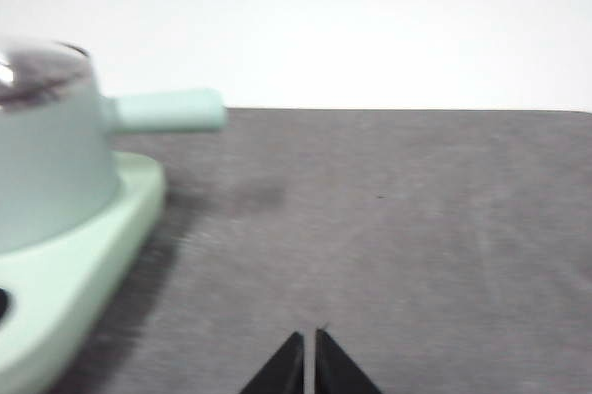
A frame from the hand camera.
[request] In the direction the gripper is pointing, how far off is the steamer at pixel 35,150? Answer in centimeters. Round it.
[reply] 15 centimeters.
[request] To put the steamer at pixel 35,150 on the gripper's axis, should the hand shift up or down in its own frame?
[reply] Up.
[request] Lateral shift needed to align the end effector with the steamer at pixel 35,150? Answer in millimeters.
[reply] Left 155 millimeters.
